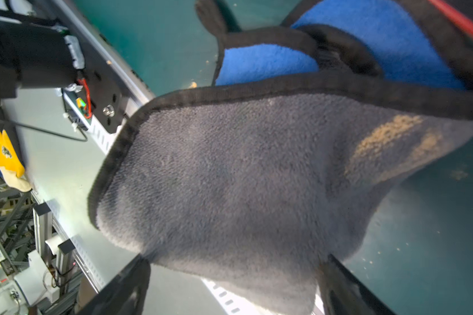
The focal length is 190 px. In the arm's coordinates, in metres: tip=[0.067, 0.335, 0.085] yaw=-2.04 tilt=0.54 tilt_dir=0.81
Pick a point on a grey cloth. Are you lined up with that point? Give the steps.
Grey cloth: at (248, 187)
Going straight down, the gripper lands at: (229, 267)
Error right in the picture ≈ 0.001 m
Error up in the picture ≈ 0.035 m
Picture right, in the arm's axes = (cos(yaw), sin(yaw)) = (cos(-2.04), sin(-2.04)) = (-0.452, -0.892)
Picture up, in the arm's axes = (-sin(yaw), cos(yaw)) = (0.892, -0.452)
Move = error right × picture right + error up × picture up = 0.001 × (-0.452, -0.892) + 0.035 × (0.892, -0.452) = (0.031, -0.017) m
New position = tip + move = (0.067, 0.335) + (0.031, -0.017) = (0.098, 0.318) m
Length of the move = √(0.031² + (-0.017)²) = 0.035 m
Lined up (within 0.02 m)? 0.035 ≥ 0.02, so no
